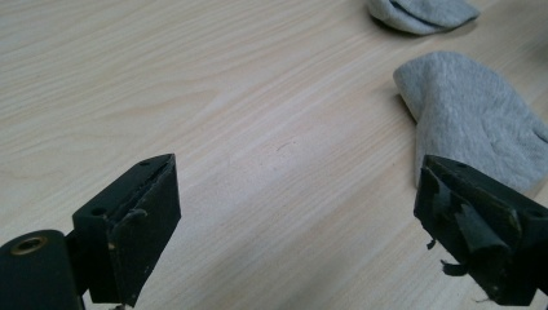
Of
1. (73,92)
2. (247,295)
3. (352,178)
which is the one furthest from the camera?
(73,92)

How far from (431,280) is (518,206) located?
0.078m

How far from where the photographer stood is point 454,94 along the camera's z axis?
0.146m

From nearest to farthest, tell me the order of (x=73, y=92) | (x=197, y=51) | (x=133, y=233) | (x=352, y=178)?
(x=133, y=233), (x=352, y=178), (x=73, y=92), (x=197, y=51)

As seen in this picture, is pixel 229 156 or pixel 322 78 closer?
pixel 229 156

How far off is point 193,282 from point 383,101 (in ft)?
0.501

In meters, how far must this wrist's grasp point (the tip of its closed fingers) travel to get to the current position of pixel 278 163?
0.041

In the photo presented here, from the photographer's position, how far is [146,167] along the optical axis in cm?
8.3

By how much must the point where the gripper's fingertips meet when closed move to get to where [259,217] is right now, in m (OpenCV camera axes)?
(-0.017, 0.023, 0.023)

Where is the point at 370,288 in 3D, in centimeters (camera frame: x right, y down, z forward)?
(4.2, 5.8, 12.1)

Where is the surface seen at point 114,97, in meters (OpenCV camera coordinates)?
(-0.100, -0.036, 0.174)

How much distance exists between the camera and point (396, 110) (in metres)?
0.179

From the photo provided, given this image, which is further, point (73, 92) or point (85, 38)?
point (85, 38)

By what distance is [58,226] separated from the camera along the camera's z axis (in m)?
0.129

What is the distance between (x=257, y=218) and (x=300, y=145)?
0.164ft

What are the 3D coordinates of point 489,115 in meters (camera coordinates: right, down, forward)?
(0.121, -0.022, 0.157)

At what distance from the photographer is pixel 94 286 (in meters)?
0.061

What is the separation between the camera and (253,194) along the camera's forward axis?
143mm

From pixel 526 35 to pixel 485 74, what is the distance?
12.4 centimetres

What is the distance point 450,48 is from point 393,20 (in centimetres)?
5.2

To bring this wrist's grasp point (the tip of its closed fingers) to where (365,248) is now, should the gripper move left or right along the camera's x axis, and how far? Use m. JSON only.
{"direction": "right", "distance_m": 0.033}

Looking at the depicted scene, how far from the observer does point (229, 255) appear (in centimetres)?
12.6

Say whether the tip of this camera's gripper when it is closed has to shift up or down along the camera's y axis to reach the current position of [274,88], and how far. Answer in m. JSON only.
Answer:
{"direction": "up", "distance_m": 0.051}

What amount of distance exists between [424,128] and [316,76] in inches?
3.06

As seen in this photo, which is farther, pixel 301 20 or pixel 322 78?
pixel 301 20

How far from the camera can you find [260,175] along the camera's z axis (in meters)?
0.149

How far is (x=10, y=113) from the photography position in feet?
0.536
